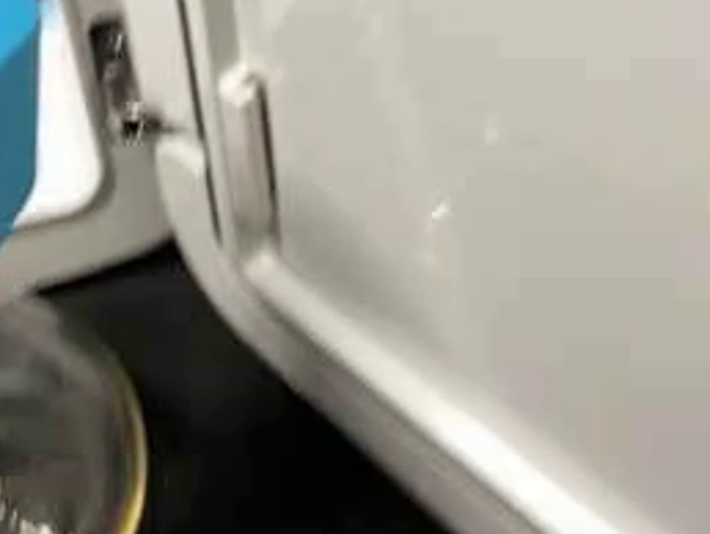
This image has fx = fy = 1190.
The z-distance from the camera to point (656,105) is 6.2 in.
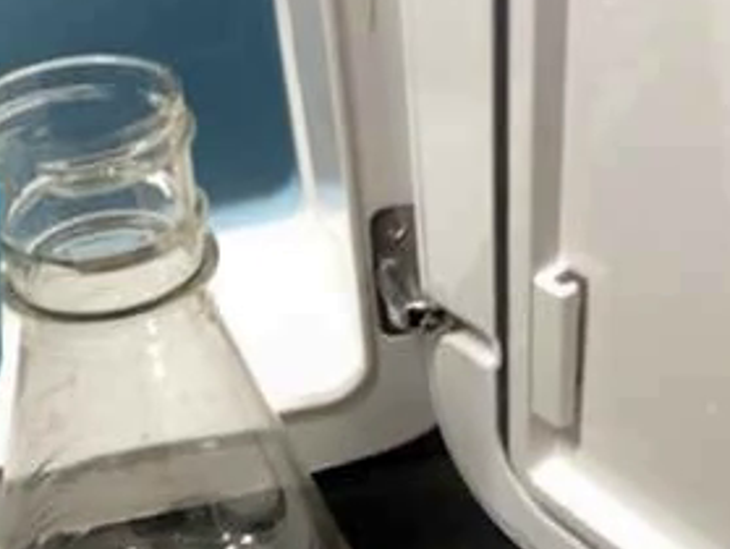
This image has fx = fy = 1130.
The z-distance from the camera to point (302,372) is 11.5 in.
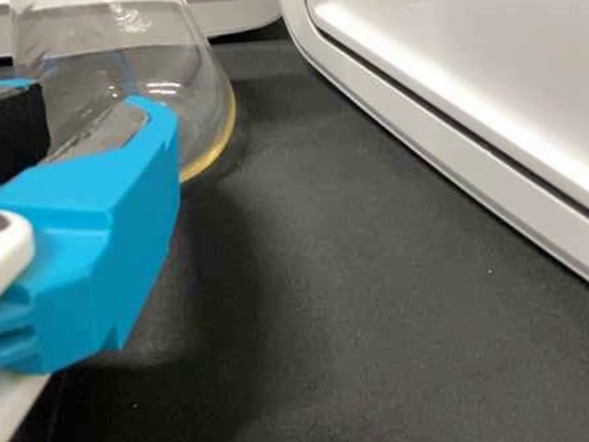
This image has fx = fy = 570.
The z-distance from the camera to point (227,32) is 11.9 in.
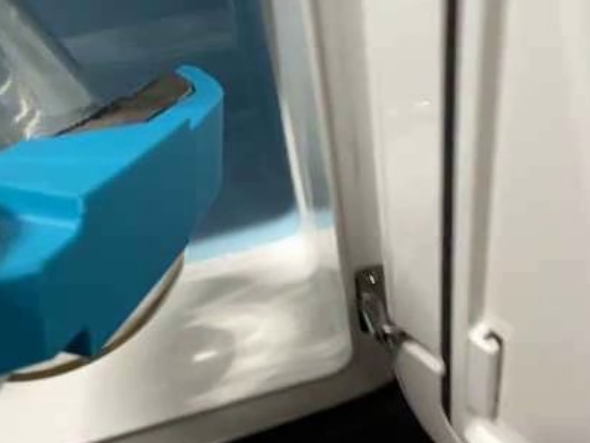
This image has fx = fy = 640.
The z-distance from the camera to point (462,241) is 6.7 in.
